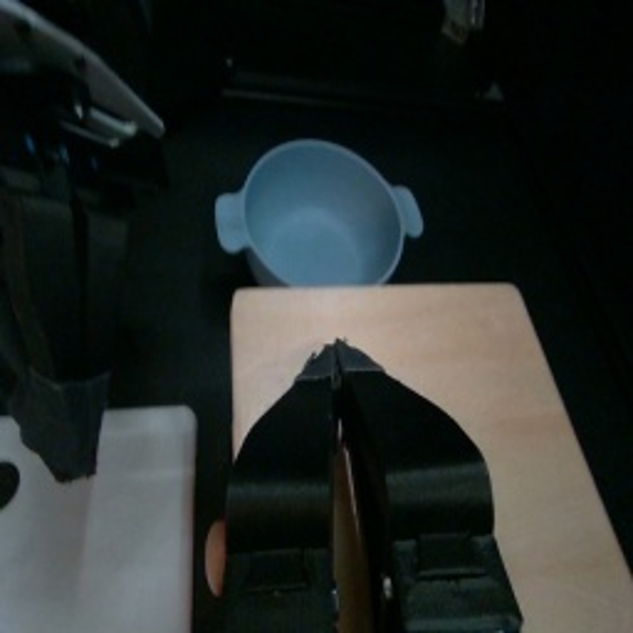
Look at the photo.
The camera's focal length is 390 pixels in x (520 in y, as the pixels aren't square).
How far does the surface at (248, 522) lie from the point of view of this shot in inches? The distance between the camera and the surface at (248, 522) comes out to 2.8 in.
Depth of the surface at (253, 518) from the viewer in inches? Relative to the camera, the surface at (253, 518) sits at a depth of 2.8 in.
Estimate the distance from the camera to the surface at (456, 577). [inches] The surface at (456, 577) appears at a camera distance of 2.7 in.
Quick one: depth of the surface at (288, 589) in inches? Looking through the camera, the surface at (288, 589) is about 2.7 in away.
What's the camera's distance to the surface at (429, 577) in inches? The estimated depth of the surface at (429, 577) from the camera is 2.7 in.
If you stretched a string from the surface at (288, 589) straight to the surface at (429, 577), how long would it be in inches? The surface at (288, 589) and the surface at (429, 577) are 1.0 in apart.
What is the depth value of the surface at (478, 503) in inches? The depth of the surface at (478, 503) is 2.8 in.
I'd like the distance from the camera to the surface at (300, 468). [inches] The surface at (300, 468) has a depth from the camera of 3.0 in.
